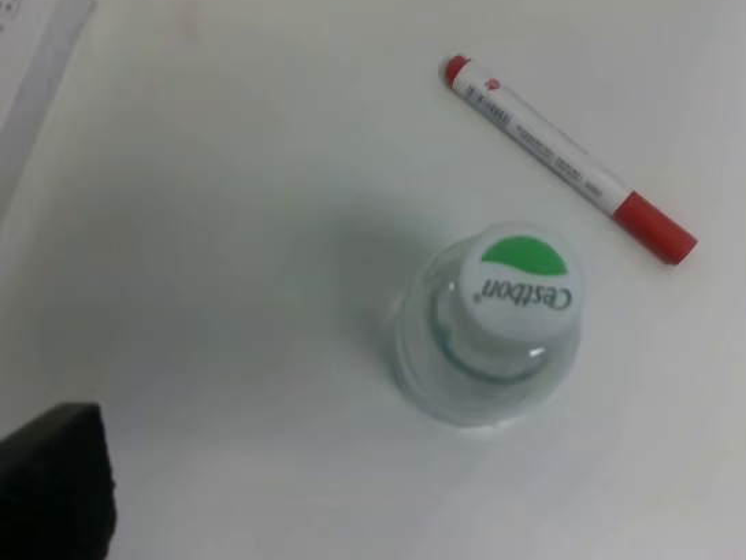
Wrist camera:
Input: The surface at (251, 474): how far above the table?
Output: The surface at (251, 474) is 0.0 inches above the table.
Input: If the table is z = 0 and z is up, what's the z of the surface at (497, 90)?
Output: The surface at (497, 90) is 0.6 inches above the table.
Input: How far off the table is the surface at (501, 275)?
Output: Relative to the table, the height of the surface at (501, 275) is 7.0 inches.
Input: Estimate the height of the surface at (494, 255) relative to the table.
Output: Relative to the table, the height of the surface at (494, 255) is 7.0 inches.
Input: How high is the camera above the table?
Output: The lens's height over the table is 14.8 inches.
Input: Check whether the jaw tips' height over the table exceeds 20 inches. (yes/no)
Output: No.
